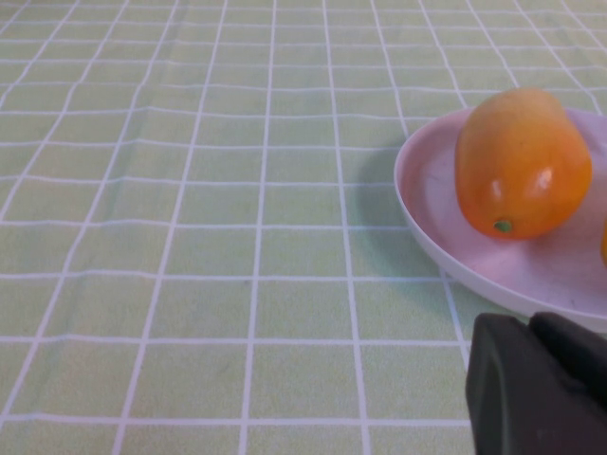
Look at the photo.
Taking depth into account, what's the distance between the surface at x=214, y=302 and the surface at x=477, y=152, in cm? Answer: Around 15.1 cm, point to point.
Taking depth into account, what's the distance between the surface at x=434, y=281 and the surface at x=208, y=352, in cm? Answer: Around 11.8 cm, point to point.
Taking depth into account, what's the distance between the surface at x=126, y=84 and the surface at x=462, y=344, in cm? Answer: Around 32.2 cm, point to point.
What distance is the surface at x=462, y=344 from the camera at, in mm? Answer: About 263 mm from the camera.
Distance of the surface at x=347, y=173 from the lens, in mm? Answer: That's 359 mm.
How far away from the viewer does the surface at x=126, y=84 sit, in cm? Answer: Roughly 44.4 cm from the viewpoint.
